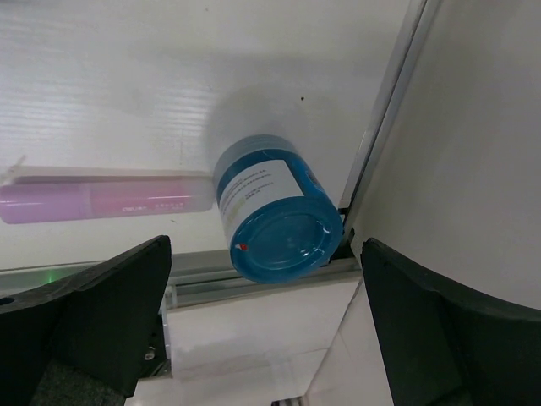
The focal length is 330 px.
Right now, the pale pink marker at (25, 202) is 0.138 m from the gripper tips.
